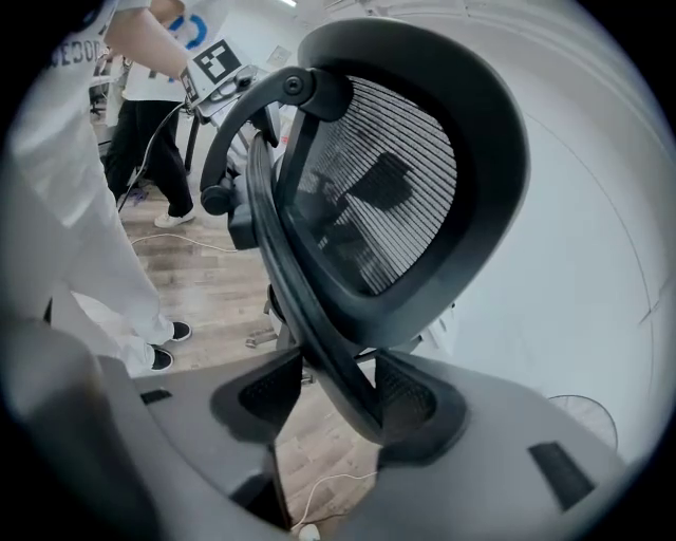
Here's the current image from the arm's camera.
Prompt: closer to camera: pixel (213, 344) or pixel (269, 339)? Answer in a sentence.
Response: Checking pixel (213, 344) against pixel (269, 339), the one with less depth is pixel (213, 344).

Prompt: Pixel (222, 304) or pixel (198, 213): which one is farther away from the camera? Answer in a sentence.
Response: Of pixel (222, 304) and pixel (198, 213), the one with the larger depth is pixel (198, 213).

Prompt: whats closer to the camera pixel (224, 284) or pixel (218, 361)
Answer in a sentence.
Response: Weighing pixel (224, 284) against pixel (218, 361) for camera distance, the nearer is pixel (218, 361).

Prompt: From where this photo was taken, how far away is pixel (202, 212) in metres? Answer in a sentence.
Response: The camera depth at pixel (202, 212) is 1.009 meters.

Prompt: Kindly provide the distance between pixel (198, 213) and pixel (222, 304). Answer in metres. Answer in a sentence.
Response: The distance separating pixel (198, 213) and pixel (222, 304) is roughly 0.799 meters.

